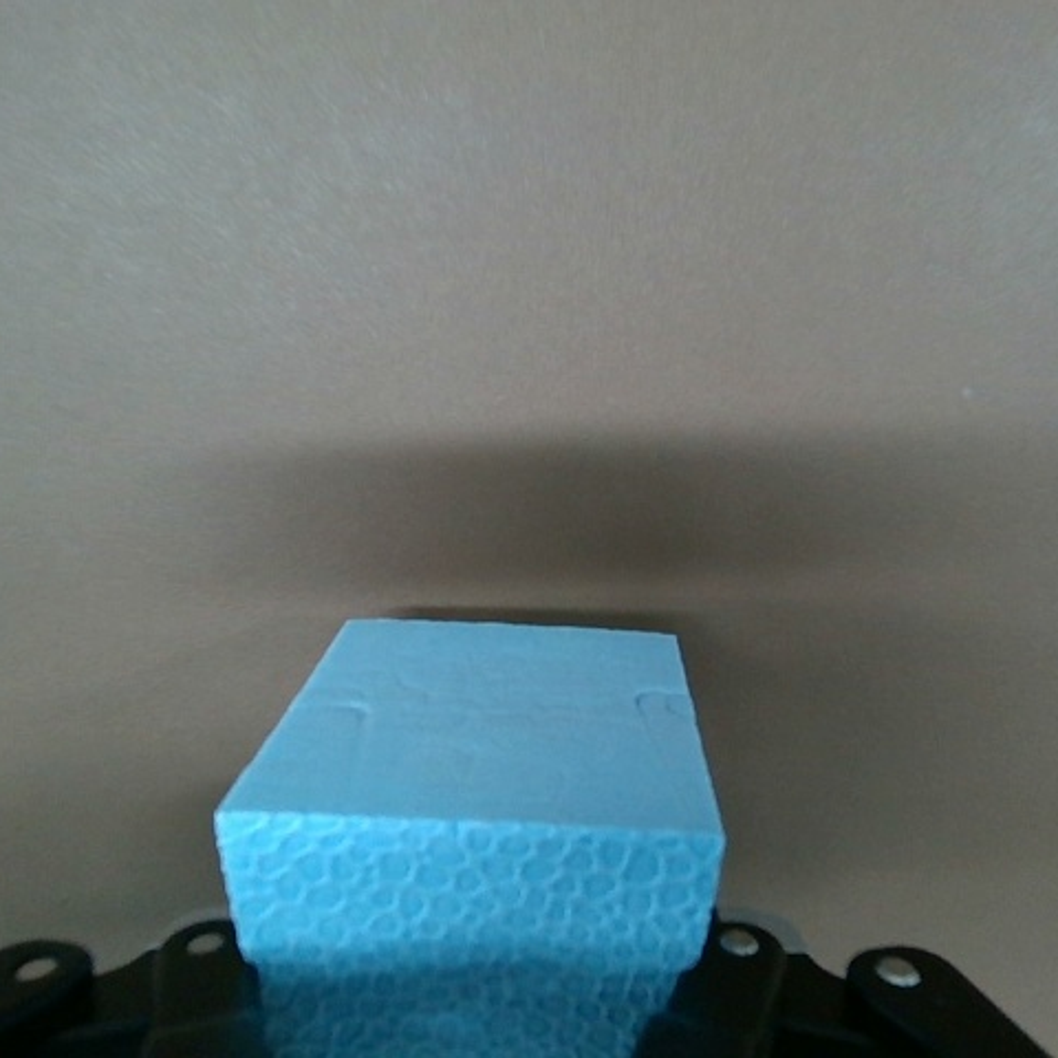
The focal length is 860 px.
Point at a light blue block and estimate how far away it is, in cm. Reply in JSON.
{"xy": [472, 821], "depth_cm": 10.0}
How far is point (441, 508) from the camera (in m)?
0.165
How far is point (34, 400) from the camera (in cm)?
15.3
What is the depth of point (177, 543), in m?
0.162
